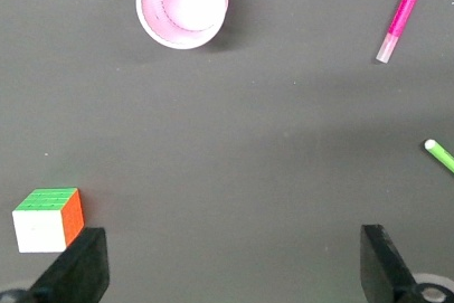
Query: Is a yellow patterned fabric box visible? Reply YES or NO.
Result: NO.
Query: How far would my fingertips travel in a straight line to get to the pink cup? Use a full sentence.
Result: The pink cup sits 411 millimetres from the gripper's fingertips.
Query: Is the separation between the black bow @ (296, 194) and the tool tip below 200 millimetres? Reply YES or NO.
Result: I can't answer that: there isn't a black bow in the photo.
